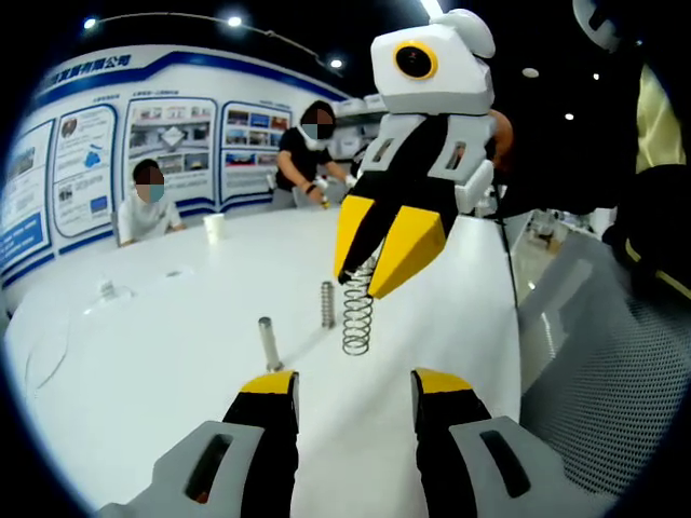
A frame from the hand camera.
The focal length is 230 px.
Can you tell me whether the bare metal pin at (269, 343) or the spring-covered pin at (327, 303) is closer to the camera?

the bare metal pin

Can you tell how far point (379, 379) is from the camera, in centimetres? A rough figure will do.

~20 centimetres

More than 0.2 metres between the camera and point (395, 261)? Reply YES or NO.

NO

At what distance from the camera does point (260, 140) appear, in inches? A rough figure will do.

~86 inches

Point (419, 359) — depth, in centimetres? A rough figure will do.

~22 centimetres

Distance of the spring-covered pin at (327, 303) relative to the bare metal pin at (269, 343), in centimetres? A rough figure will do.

~9 centimetres

